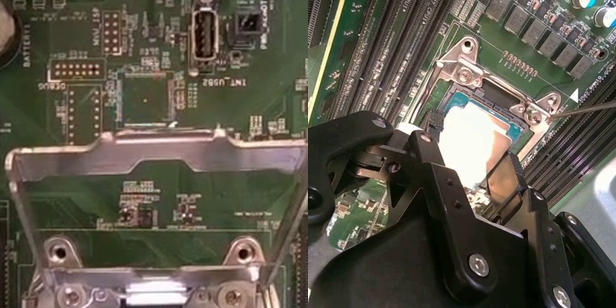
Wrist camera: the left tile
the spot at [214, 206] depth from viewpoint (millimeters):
162
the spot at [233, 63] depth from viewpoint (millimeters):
167
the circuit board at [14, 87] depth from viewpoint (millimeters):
164
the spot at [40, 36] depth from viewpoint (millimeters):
166
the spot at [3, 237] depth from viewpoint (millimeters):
157
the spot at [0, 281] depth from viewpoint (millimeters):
154
